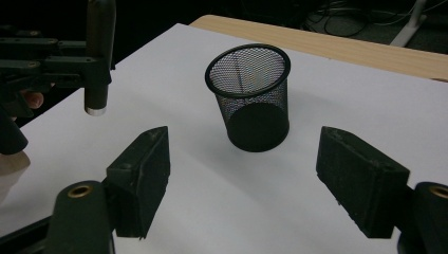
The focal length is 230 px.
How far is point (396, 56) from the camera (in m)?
0.368
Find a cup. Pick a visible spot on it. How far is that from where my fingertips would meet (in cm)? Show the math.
Where the fingertips would meet: at (241, 139), depth ~ 11.2 cm
Cup: at (247, 71), depth ~ 29.1 cm
Forward = object depth - fingertip depth = 29.1 - 11.2 = 17.9 cm
Right of the fingertips ~ 2.2 cm
Down from the fingertips ~ -7.6 cm
Distance = sqrt(forward**2 + right**2 + down**2) = sqrt(17.9**2 + 2.2**2 + (-7.6)**2) = 19.6 cm
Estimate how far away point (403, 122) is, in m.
0.266
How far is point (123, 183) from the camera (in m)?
0.066
